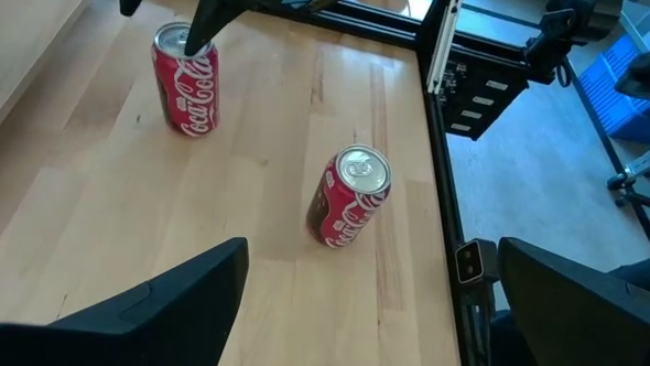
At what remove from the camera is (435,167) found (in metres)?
0.529

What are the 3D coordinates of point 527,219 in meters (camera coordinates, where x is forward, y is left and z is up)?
(1.611, -0.936, -0.171)

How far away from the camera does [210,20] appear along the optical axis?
1.100ft

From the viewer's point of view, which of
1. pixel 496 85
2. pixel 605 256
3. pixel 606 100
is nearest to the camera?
pixel 496 85

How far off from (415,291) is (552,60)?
555 mm

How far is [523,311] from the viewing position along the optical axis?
0.089 metres

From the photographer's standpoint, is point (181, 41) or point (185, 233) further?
point (185, 233)

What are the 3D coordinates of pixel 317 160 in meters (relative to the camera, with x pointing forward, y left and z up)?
(0.480, 0.009, 0.030)

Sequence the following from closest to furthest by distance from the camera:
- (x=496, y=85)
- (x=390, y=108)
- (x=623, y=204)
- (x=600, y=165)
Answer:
1. (x=390, y=108)
2. (x=496, y=85)
3. (x=623, y=204)
4. (x=600, y=165)

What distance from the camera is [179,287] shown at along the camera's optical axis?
0.237 feet

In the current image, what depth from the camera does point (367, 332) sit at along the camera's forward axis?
1.233 feet

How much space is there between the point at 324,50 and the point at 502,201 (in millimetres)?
1363

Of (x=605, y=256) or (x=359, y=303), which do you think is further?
(x=605, y=256)

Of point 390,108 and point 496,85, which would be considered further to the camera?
point 496,85

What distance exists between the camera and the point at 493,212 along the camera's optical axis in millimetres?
1585

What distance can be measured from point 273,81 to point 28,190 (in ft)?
1.066

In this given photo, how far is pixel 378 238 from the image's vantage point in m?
0.439

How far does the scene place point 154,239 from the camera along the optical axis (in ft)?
1.234

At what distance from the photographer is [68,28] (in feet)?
1.486

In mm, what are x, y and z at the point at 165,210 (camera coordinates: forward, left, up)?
(396, 175, -30)

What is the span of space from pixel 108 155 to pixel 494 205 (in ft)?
5.179

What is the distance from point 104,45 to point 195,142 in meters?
0.204

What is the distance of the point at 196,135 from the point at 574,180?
6.694ft
